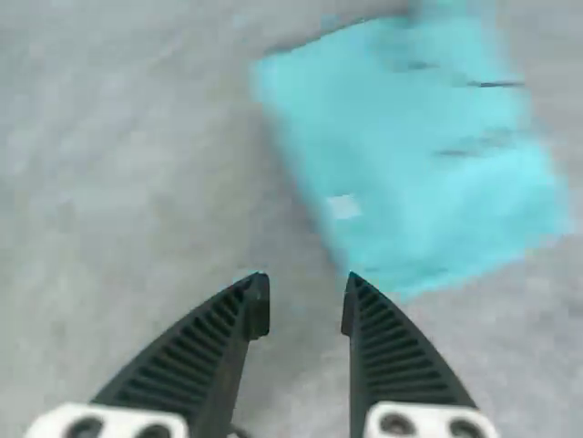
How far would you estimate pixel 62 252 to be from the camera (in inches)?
10.32

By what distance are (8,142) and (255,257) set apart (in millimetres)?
167

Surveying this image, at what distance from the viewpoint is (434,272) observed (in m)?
0.28

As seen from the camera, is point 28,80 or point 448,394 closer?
point 448,394

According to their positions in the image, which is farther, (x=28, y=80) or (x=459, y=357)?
(x=459, y=357)

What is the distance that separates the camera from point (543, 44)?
275 millimetres

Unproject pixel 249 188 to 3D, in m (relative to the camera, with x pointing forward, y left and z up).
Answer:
(0.267, 0.034, 0.020)

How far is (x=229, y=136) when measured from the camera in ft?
0.86

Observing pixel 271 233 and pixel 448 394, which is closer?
pixel 448 394

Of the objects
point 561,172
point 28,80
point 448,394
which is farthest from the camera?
point 561,172

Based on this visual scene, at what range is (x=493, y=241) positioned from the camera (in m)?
0.28

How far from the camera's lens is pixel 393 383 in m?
0.09

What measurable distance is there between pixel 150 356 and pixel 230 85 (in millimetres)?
204

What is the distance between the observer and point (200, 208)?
0.873 feet

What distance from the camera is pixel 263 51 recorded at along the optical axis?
26.0cm

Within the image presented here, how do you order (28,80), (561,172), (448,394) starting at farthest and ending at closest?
(561,172), (28,80), (448,394)

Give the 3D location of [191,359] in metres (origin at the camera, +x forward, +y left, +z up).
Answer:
(0.092, 0.024, -0.031)

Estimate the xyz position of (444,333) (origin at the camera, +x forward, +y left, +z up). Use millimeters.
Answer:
(289, -101, -80)

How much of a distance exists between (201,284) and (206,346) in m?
0.18

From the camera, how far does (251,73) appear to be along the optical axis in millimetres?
261

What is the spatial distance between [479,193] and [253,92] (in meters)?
0.17

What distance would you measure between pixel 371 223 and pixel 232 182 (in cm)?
9.6
